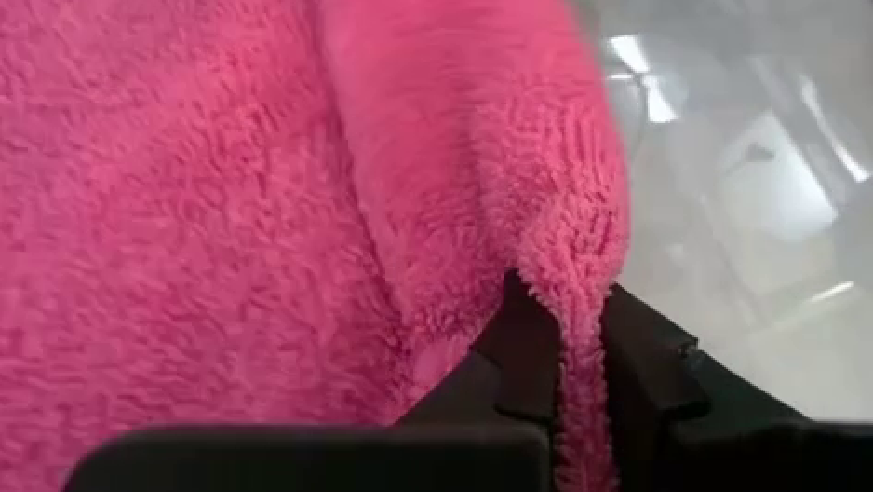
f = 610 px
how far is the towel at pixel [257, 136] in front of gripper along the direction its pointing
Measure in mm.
~33 millimeters

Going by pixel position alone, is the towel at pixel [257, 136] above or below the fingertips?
above

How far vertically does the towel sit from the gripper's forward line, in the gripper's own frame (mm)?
up by 24 millimeters

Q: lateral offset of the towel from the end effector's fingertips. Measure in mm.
left by 66 millimeters

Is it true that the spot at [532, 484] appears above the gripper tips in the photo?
no

